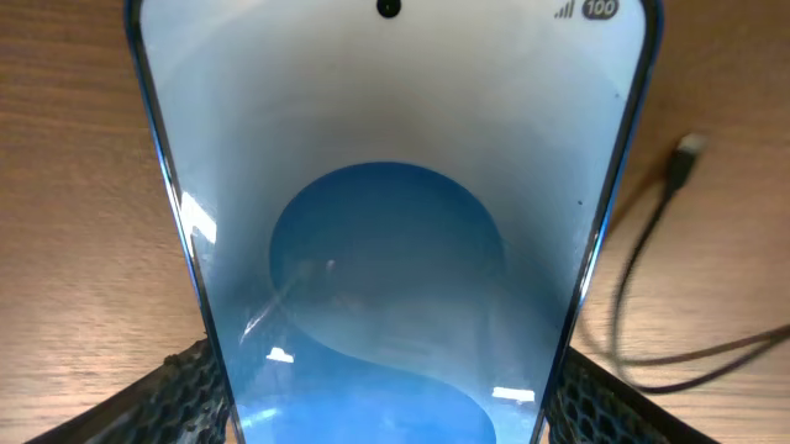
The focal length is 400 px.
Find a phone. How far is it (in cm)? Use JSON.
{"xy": [393, 133], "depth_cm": 6.7}
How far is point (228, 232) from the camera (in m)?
0.076
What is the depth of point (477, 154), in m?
0.068
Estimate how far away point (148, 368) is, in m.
0.215
